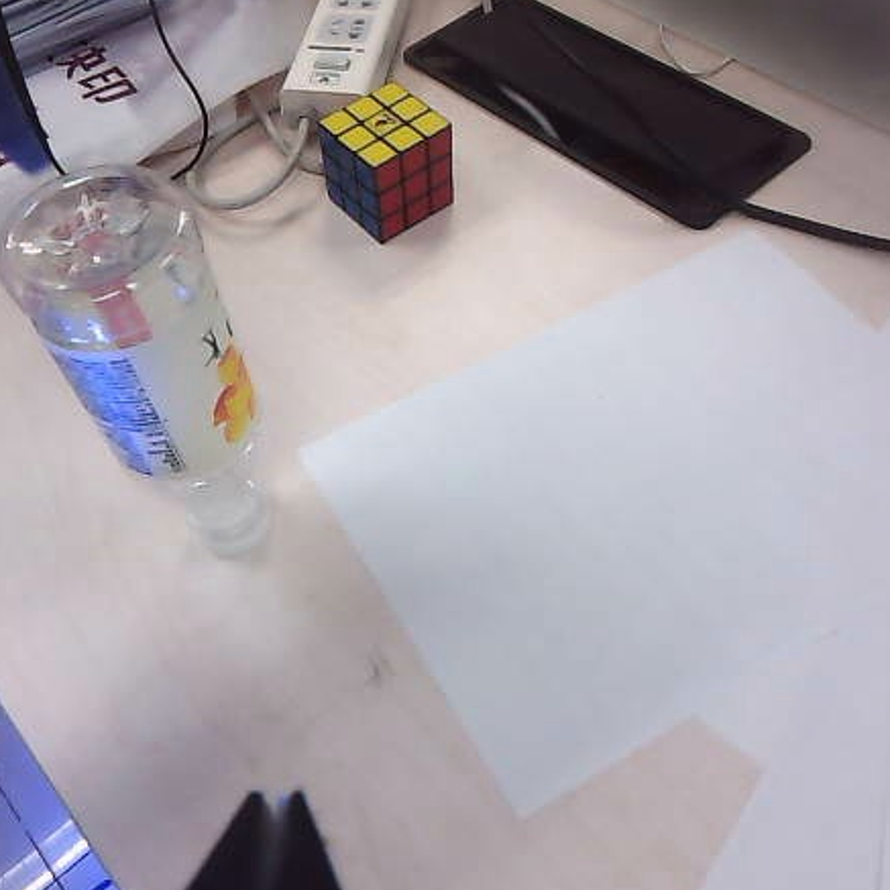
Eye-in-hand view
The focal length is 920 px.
Which side of the bottle located at [100, 259] needs a block so the colored cube located at [385, 143] can't slide sideways into it, left or right, from the camera's view?
right
Listing them right to left as the camera sees them, which should I name first, the bottle located at [100, 259] or the power strip?
the power strip
